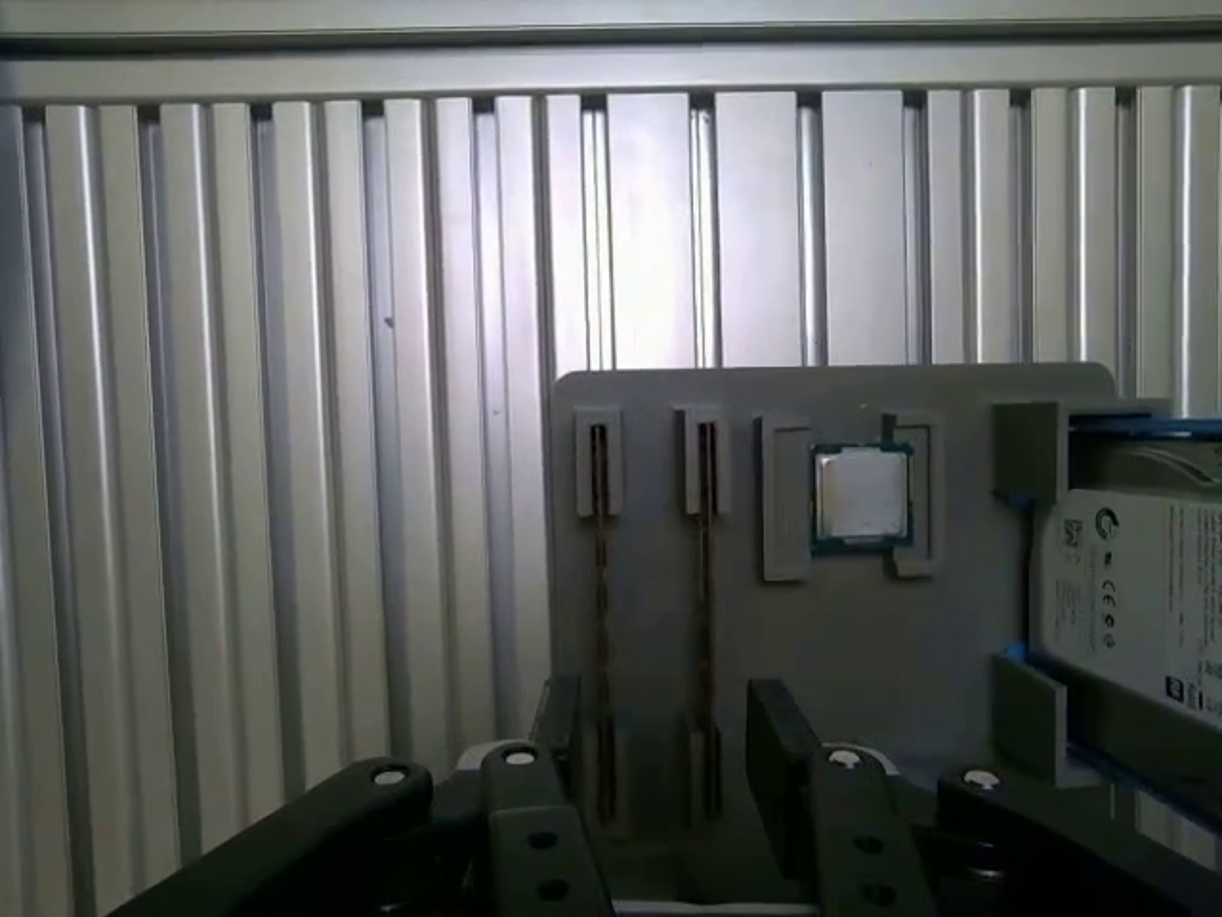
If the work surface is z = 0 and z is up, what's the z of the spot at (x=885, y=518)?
Roughly 0.8 inches
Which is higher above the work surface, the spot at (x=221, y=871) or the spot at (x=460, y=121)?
The spot at (x=221, y=871)
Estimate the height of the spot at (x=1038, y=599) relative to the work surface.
Roughly 0.7 inches
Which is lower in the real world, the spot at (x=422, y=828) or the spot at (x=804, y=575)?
The spot at (x=804, y=575)
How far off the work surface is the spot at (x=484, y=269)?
Roughly 0.0 inches
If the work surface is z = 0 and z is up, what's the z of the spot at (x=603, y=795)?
Roughly 0.9 inches
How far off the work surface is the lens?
Roughly 10.8 inches
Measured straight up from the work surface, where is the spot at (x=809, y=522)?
Roughly 0.7 inches
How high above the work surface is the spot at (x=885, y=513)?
Roughly 0.8 inches
